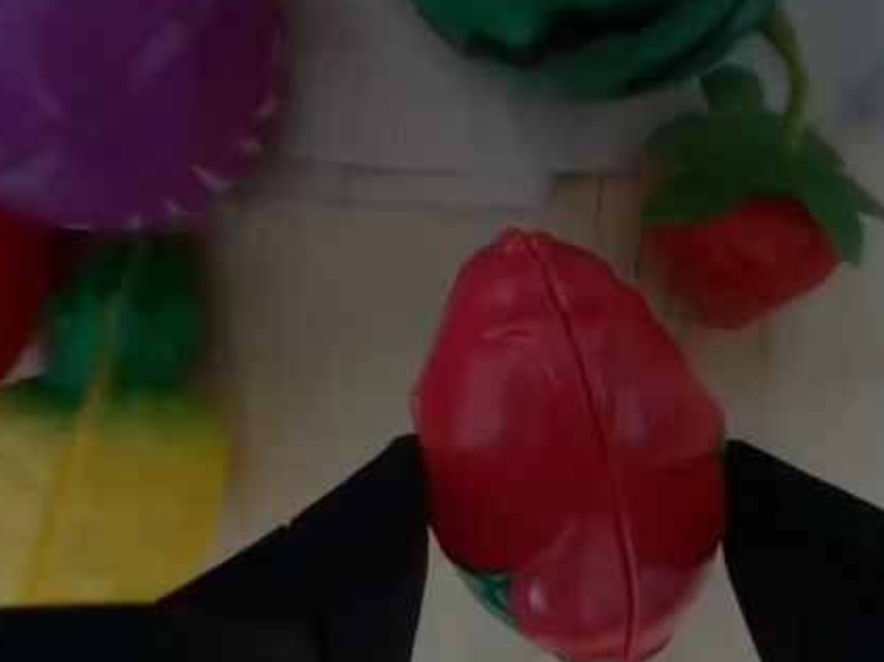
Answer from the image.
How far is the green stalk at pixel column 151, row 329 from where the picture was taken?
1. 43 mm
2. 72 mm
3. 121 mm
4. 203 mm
3
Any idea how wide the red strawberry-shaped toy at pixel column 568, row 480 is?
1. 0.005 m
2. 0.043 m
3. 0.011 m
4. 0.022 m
2
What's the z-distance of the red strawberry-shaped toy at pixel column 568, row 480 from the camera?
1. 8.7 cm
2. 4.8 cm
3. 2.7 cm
1
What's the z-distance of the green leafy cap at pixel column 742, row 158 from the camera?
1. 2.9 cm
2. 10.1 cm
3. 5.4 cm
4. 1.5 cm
2
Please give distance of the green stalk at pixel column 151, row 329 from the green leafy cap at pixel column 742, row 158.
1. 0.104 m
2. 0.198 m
1
